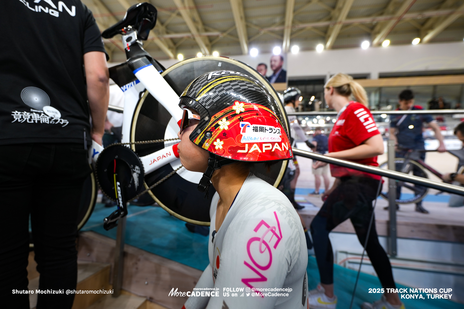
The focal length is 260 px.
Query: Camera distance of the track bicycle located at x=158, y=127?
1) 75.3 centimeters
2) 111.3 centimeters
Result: 2
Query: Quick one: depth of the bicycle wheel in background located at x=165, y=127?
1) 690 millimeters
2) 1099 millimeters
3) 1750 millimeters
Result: 2
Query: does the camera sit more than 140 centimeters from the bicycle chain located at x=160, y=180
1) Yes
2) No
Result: 2
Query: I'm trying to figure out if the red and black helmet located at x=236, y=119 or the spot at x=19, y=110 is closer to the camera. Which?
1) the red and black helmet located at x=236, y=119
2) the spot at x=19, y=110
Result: 1
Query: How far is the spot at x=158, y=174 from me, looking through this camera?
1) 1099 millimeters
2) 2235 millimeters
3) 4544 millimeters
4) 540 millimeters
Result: 1
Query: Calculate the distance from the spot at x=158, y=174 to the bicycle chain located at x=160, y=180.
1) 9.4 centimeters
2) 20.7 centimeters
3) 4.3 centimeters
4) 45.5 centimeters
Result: 3
